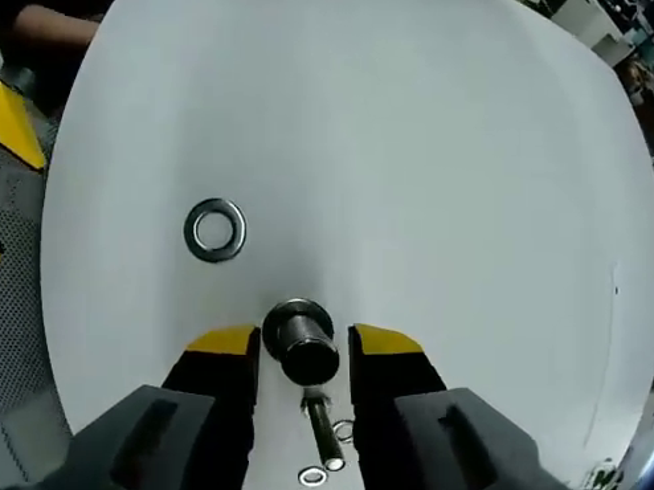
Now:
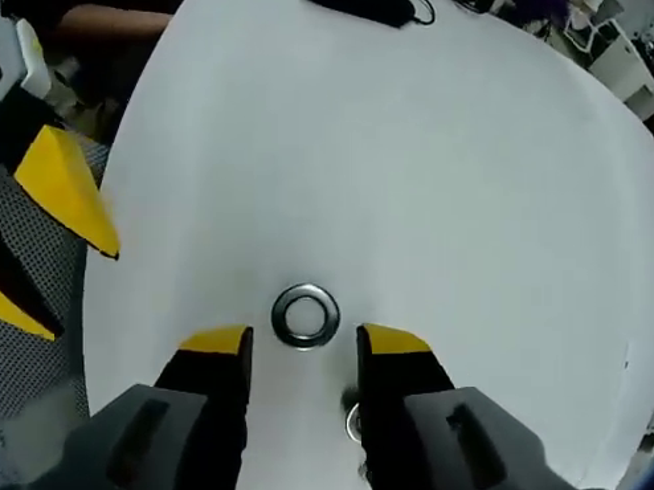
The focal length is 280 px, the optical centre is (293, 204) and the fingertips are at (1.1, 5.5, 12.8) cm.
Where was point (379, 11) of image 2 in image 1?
out of view
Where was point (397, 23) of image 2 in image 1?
out of view
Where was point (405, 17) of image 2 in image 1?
out of view
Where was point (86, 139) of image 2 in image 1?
[33, 108]
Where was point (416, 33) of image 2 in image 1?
out of view
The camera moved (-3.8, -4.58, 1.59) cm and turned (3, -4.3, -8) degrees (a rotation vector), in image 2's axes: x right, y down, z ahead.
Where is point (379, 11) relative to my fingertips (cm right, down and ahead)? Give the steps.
In image 1: out of view, so can't triangulate
Estimated depth ≈ 20.5 cm
Right of the camera ≈ 8.0 cm
Down from the camera ≈ -17.9 cm
From the fingertips = (right, down, depth) − fingertips = (8.0, -17.9, 20.5) − (1.1, 5.5, 12.8) = (6.9, -23.4, 7.7) cm
If I closed now, would that point be between the fingertips? no
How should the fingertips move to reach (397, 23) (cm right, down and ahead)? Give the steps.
In image 1: out of view, so can't triangulate
Estimated depth ≈ 20.9 cm
Right of the camera ≈ 9.8 cm
Down from the camera ≈ -17.0 cm
From the fingertips = (right, down, depth) − fingertips = (9.8, -17.0, 20.9) − (1.1, 5.5, 12.8) = (8.7, -22.5, 8.1) cm
If I closed now, would that point be between the fingertips? no
